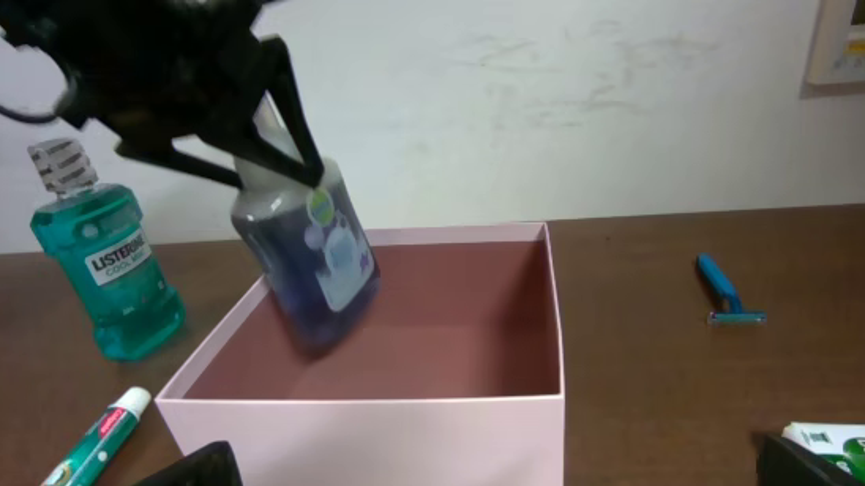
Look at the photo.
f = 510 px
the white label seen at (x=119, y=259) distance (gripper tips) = 43 centimetres
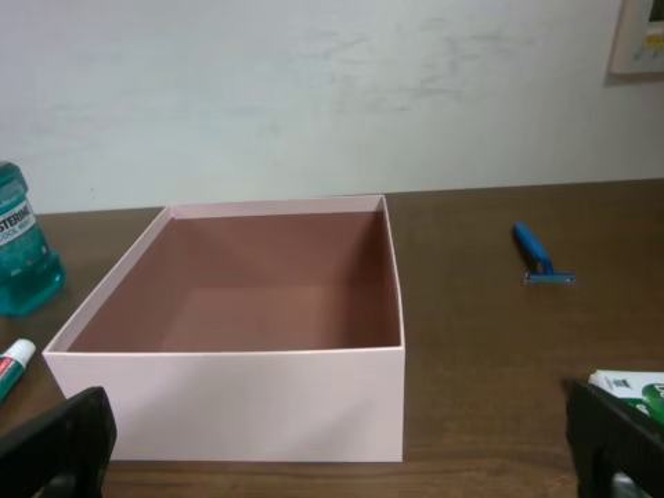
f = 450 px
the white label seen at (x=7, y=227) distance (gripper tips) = 42 centimetres
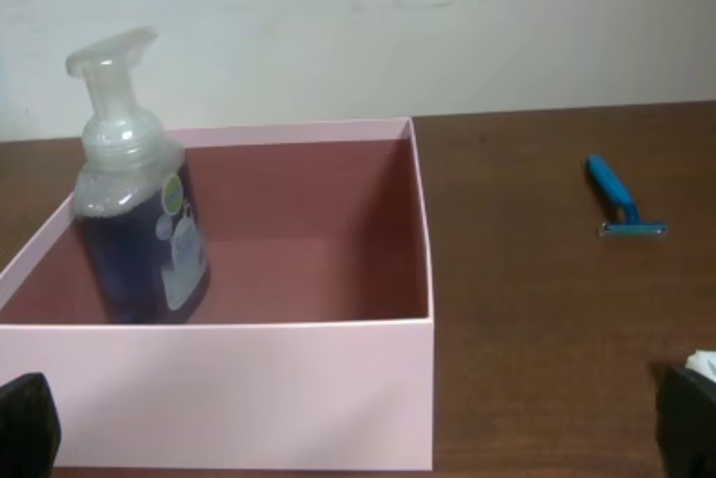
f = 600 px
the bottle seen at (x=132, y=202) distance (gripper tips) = 25 centimetres
